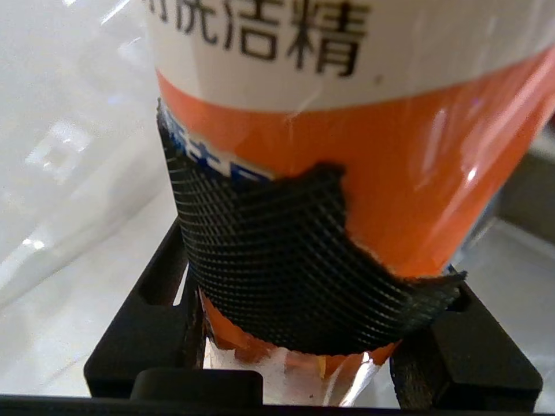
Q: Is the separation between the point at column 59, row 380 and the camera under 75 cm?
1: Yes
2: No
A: 1
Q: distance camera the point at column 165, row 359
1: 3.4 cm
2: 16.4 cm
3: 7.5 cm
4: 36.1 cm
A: 3
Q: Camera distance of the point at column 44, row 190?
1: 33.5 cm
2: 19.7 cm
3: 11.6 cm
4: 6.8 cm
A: 1
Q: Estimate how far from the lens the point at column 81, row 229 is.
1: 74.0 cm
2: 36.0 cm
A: 2
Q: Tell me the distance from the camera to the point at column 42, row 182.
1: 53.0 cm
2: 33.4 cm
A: 2
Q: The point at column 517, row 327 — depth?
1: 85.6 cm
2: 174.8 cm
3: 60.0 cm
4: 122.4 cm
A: 3
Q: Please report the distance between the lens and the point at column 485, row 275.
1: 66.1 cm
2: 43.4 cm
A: 1
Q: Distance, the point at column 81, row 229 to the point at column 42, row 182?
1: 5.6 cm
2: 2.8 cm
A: 1
